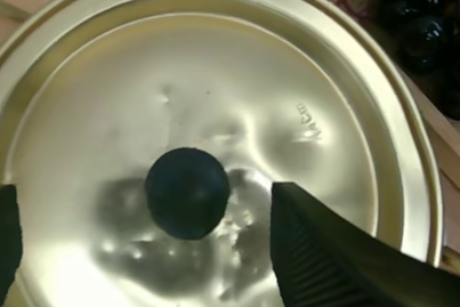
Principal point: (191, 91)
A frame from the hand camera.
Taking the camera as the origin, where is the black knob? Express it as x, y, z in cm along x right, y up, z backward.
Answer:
(-0.1, -2.8, -12.4)
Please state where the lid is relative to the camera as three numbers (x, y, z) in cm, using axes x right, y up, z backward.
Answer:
(1.0, 0.3, -16.0)
